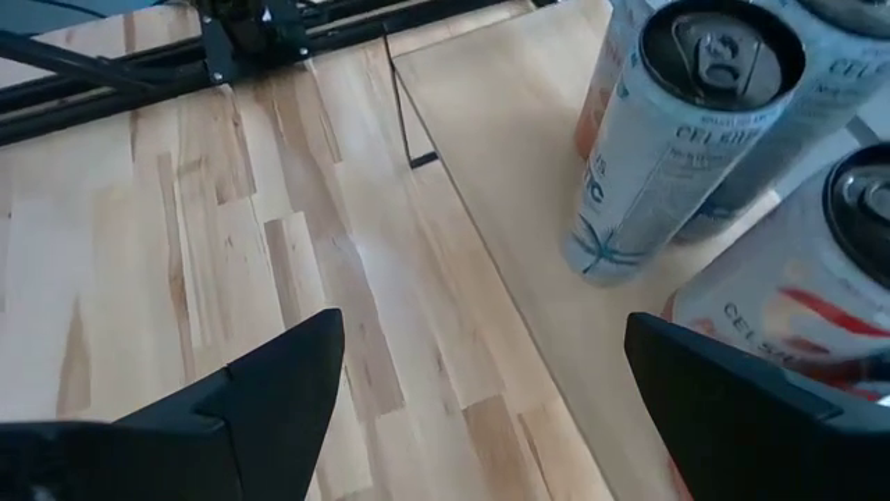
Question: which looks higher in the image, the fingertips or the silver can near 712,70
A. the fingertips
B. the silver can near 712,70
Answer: B.

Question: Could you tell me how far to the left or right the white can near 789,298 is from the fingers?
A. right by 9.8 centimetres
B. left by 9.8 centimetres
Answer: A.

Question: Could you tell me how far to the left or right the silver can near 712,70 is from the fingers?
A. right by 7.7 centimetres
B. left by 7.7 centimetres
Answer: A.

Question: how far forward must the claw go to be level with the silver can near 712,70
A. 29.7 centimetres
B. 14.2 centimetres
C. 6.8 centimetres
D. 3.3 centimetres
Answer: C.

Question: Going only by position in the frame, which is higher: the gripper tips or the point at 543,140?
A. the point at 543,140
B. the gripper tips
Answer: A.

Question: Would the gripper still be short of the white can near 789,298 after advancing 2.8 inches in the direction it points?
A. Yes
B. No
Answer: B.

